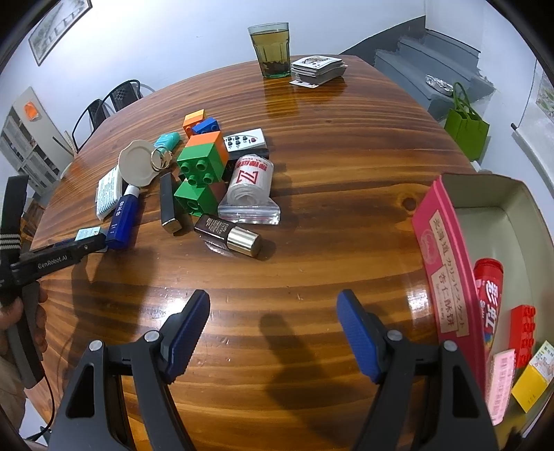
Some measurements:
- camera range to pixel x=319, y=382: 4.7 in
- pixel x=413, y=164 observed depth: 7.9 in
- direct distance pixel x=210, y=179–pixel x=195, y=409: 7.6 in
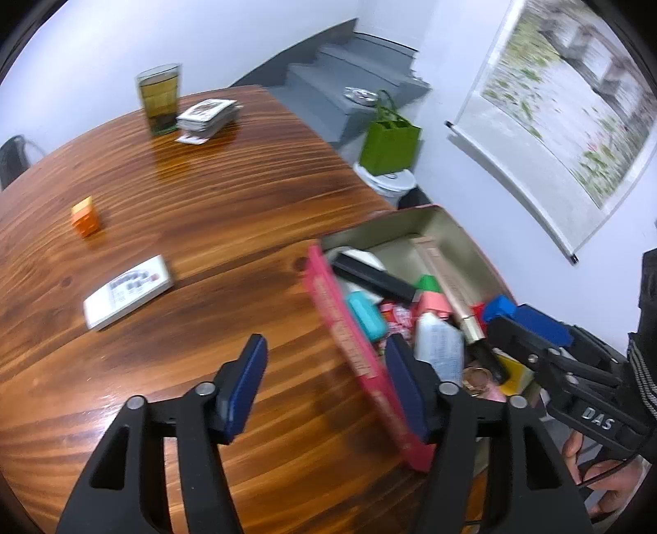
- camera range to pixel x=410, y=172: 47.3 in
- pixel x=347, y=469 observed depth: 6.3 in
- direct distance pixel x=316, y=77–pixel x=347, y=469: 69.1 in
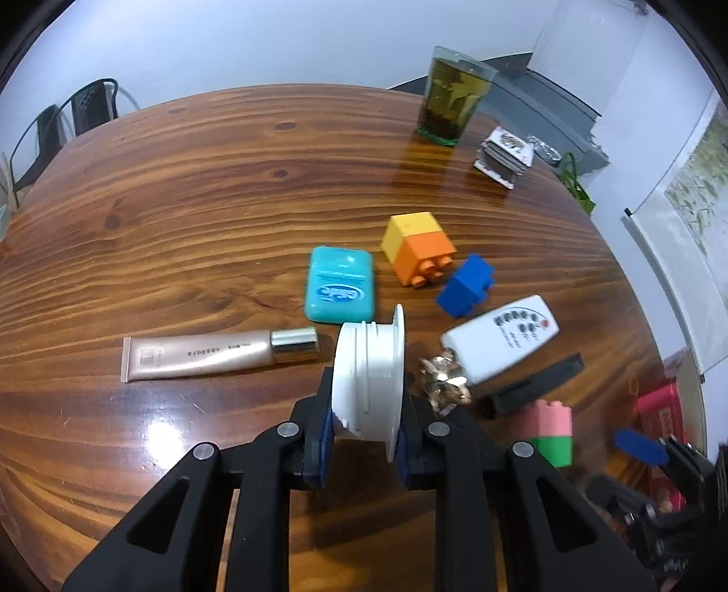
- camera range to pixel x=358, y=426: 3.4 in
- pixel x=391, y=190 observed depth: 9.6 in
- direct distance pixel x=563, y=274–pixel x=391, y=190: 8.1 in
